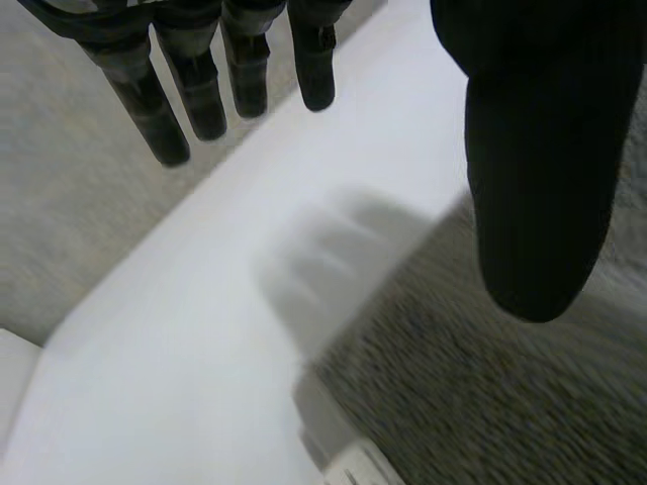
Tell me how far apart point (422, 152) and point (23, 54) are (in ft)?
1.452

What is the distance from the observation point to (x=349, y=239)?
0.291 meters

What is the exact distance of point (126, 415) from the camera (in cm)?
31.0

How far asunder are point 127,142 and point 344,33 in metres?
0.330

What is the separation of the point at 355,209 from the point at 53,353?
1.408 ft

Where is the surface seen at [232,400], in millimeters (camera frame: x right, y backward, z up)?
(-59, -253, -99)

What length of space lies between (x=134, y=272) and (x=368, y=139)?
33.0 centimetres

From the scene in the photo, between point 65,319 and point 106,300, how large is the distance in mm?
101

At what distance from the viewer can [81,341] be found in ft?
1.493

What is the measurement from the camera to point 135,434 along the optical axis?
0.941ft

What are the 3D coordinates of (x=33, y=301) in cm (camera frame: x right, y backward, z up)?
(-38.3, -51.8, -7.4)

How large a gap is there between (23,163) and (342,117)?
376 mm

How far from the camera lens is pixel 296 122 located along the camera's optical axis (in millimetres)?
479

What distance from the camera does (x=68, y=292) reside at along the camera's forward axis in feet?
1.740

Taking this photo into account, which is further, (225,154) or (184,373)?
(225,154)

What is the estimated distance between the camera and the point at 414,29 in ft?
1.436

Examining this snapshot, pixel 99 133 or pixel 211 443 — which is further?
pixel 99 133

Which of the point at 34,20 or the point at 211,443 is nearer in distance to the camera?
the point at 211,443

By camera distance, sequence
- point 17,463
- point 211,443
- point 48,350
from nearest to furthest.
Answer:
point 211,443, point 17,463, point 48,350

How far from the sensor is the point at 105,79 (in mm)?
465

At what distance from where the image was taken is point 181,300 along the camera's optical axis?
1.236 feet

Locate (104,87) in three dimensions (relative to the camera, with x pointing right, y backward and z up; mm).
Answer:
(-261, -468, 189)

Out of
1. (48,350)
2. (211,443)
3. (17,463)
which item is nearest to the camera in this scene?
(211,443)
